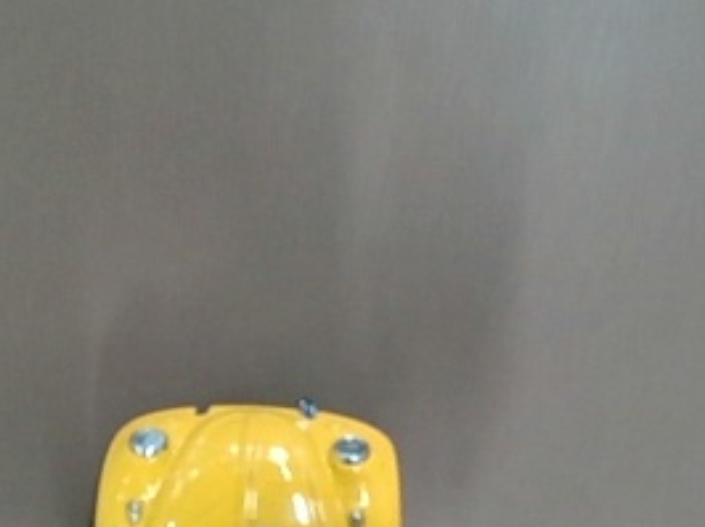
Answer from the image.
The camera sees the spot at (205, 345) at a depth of 171 millimetres.
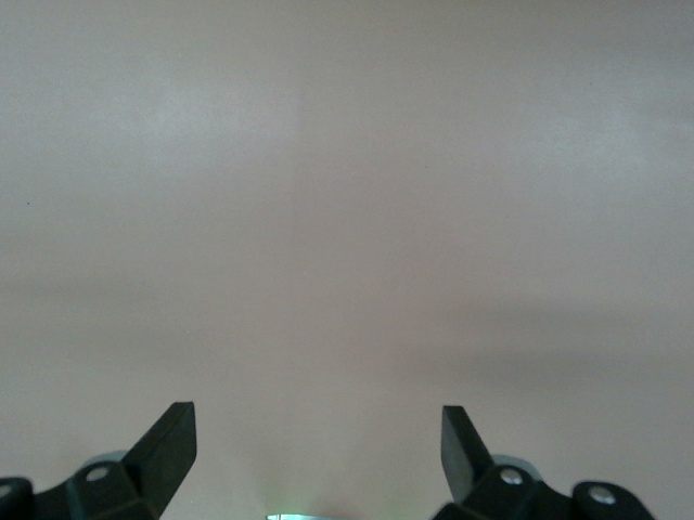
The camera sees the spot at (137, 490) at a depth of 113 millimetres.
